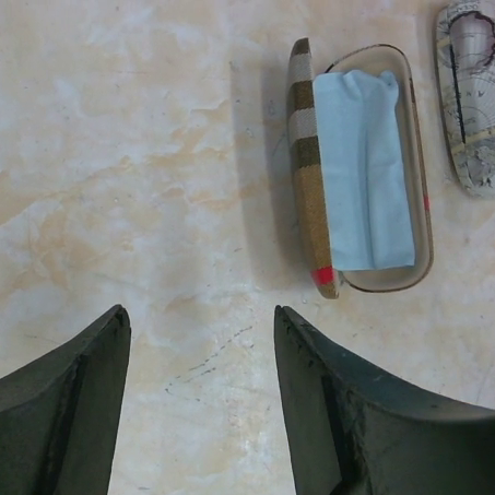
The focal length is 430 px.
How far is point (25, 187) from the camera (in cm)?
24.6
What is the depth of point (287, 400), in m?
0.125
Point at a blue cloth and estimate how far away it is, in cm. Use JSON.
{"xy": [355, 101], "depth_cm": 28.1}
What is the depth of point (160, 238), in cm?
26.6
